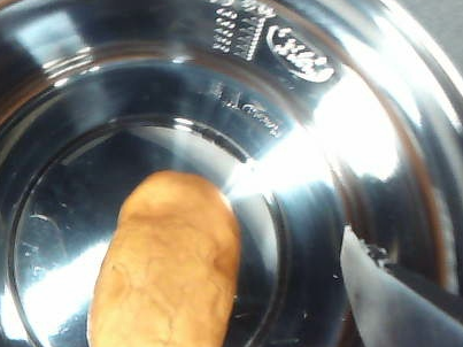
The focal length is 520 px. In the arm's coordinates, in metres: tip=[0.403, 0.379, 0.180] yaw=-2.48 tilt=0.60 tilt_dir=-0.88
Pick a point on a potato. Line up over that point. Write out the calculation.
Potato: at (164, 287)
Spot straight below the gripper: (169, 259)
Gap right in the image ~ -0.001 m
Gap up in the image ~ -0.009 m
Image right, in the arm's axes = (cos(yaw), sin(yaw)) = (cos(-2.48), sin(-2.48)) = (-0.789, -0.614)
Image up, in the arm's axes = (-sin(yaw), cos(yaw)) = (0.614, -0.789)
Move = gap right * image right + gap up * image up = -0.001 * (-0.789, -0.614) + (-0.009) * (0.614, -0.789) = (-0.005, 0.008) m
New position = tip + move = (0.403, 0.379) + (-0.005, 0.008) = (0.398, 0.387) m
Length of the move = sqrt((-0.005)**2 + 0.008**2) = 0.009 m
Lined up before moving (within 0.02 m)? 0.009 < 0.02, so yes
